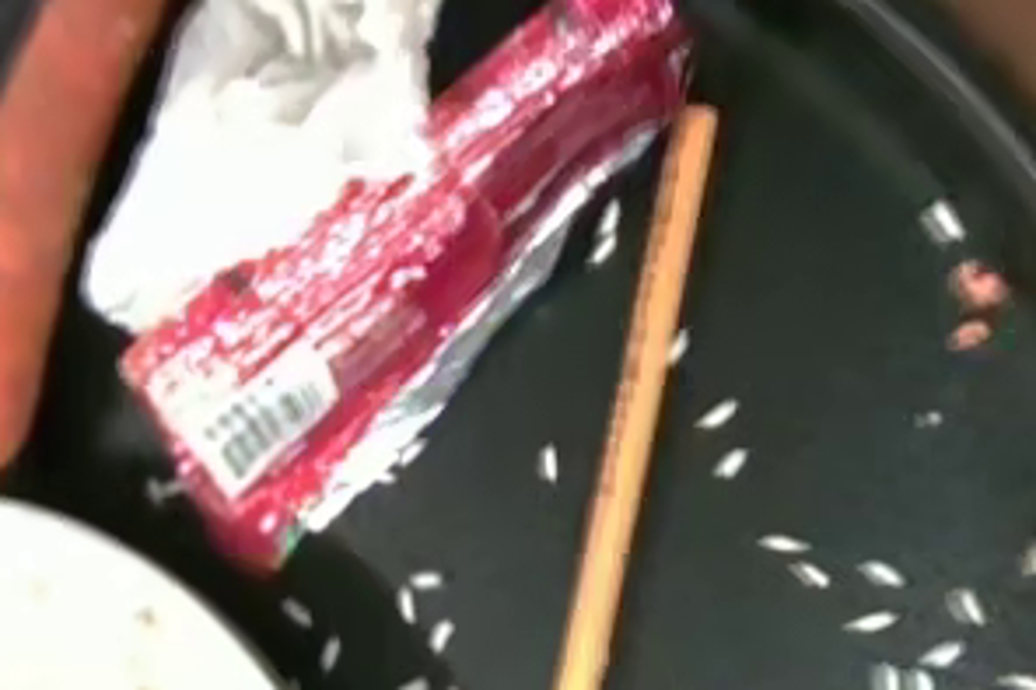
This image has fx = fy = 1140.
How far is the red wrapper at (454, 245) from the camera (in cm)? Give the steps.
Actual size ≈ 13.1 cm
Edge pixels: (178, 475), (688, 53)
Apparent size = √((688 − 178)² + (475 − 53)²) = 662 px
Depth = focal length × actual size ÷ apparent size = 1140 × 13.1 ÷ 662 = 22.6 cm
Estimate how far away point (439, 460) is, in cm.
23.3
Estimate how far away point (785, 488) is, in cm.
21.7
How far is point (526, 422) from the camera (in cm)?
22.8
